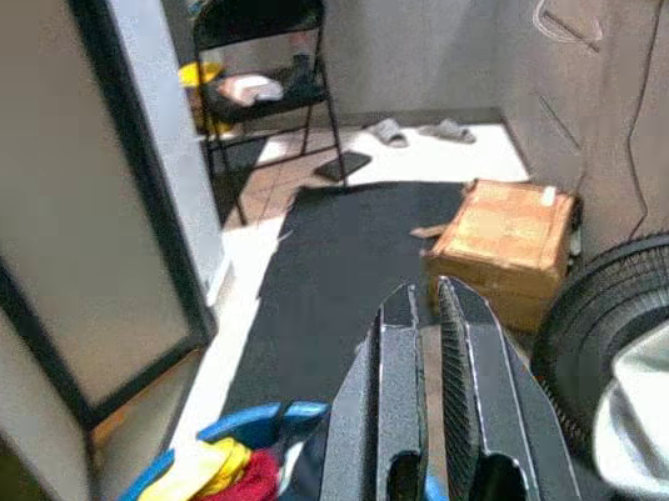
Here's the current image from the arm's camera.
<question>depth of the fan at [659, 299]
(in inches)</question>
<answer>22.1 inches</answer>
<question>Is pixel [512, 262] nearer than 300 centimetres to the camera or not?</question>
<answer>Yes</answer>
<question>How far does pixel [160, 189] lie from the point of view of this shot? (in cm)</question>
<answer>113.5 centimetres</answer>
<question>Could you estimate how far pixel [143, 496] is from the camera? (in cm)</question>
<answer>49.1 centimetres</answer>
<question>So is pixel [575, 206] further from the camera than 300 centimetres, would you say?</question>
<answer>No</answer>
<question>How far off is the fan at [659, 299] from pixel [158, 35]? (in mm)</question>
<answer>1070 millimetres</answer>
